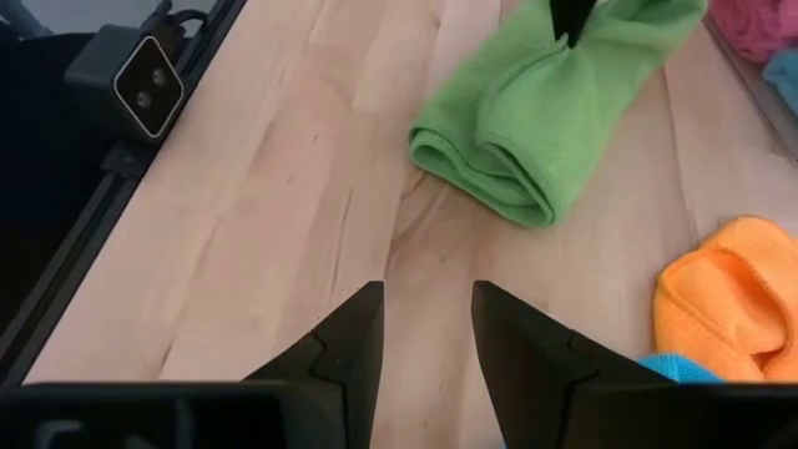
(1) Which way must the camera pan, left or right, for the cloth at (727, 288) to leave the frame without ever passing the middle?
Solution: left
(2) If the cloth at (727, 288) slid sideways at a constant speed, which way, right or left, would get it out of the photo sooner?
Solution: right
